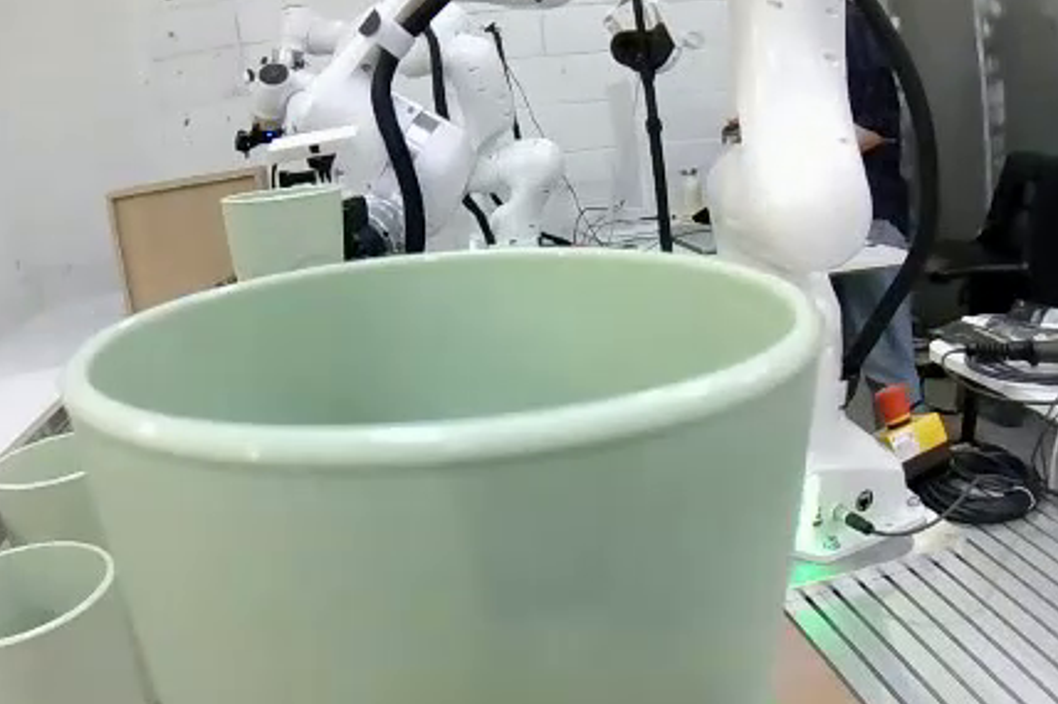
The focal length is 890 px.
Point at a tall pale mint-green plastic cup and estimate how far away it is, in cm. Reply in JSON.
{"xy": [451, 515], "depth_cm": 6.2}
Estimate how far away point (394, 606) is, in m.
0.065
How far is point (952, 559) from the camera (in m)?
0.786
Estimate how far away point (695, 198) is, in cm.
305.3
